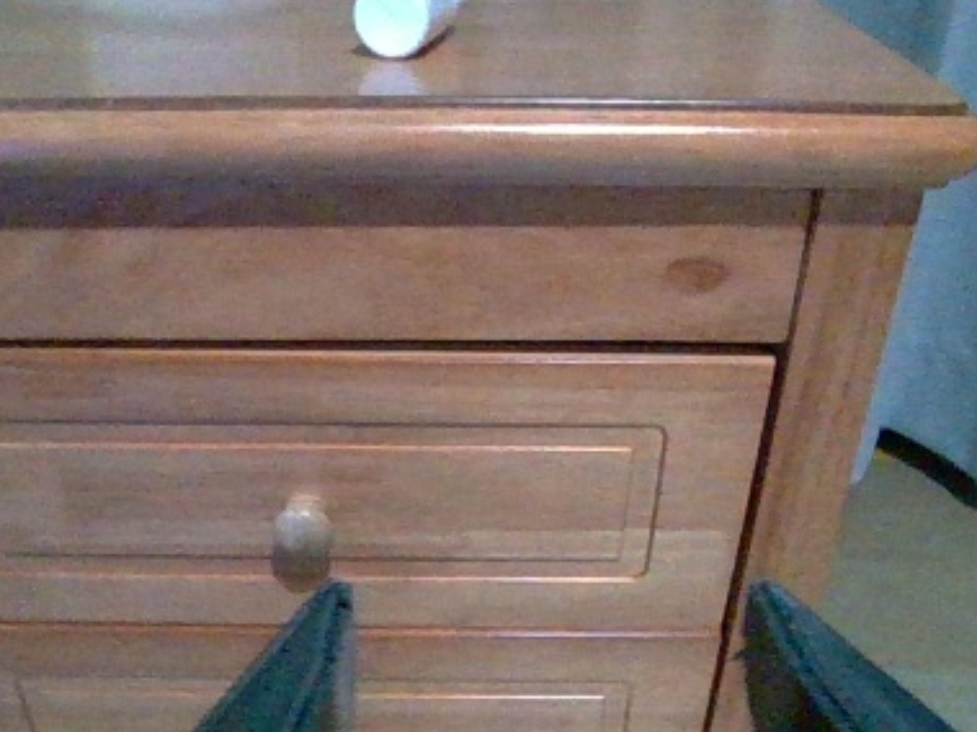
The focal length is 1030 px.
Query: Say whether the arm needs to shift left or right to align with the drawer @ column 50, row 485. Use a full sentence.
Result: With respect to the fingers, the drawer @ column 50, row 485 is located on the left.
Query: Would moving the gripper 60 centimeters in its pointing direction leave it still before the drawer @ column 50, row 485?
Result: No
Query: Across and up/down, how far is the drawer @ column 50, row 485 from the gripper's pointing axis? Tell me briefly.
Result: Move 18.2 centimeters to the left and 18.2 centimeters down.
